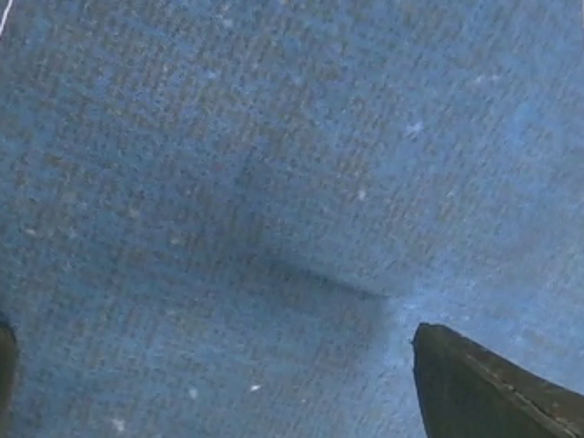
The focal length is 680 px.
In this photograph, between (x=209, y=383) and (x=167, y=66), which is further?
(x=209, y=383)

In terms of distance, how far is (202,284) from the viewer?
0.145 metres

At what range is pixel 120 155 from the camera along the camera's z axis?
13.2cm

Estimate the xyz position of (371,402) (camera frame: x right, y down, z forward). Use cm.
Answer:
(1.9, 4.5, 16.8)

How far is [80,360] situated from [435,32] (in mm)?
101

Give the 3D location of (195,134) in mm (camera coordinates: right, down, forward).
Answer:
(-19, -17, 135)

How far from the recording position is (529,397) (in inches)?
3.92

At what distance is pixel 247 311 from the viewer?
0.150 metres

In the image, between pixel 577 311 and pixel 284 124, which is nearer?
pixel 284 124

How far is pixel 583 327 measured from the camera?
0.581 feet

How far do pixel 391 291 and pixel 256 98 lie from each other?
5.5 centimetres

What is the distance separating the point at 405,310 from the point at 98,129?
8.1 cm

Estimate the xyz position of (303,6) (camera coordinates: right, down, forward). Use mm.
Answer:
(2, -41, 134)

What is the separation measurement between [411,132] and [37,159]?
0.077m

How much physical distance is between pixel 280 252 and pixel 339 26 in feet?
0.156

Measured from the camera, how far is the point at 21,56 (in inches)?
4.81

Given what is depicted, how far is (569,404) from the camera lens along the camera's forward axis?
0.320 feet

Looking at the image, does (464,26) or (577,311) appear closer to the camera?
(464,26)

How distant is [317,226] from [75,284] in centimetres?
5.3

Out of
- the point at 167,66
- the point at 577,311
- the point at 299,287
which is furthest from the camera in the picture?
the point at 577,311

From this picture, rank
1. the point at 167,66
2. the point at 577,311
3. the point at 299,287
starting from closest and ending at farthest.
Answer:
the point at 167,66 → the point at 299,287 → the point at 577,311

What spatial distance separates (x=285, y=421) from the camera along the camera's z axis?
162 mm

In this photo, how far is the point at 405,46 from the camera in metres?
0.142
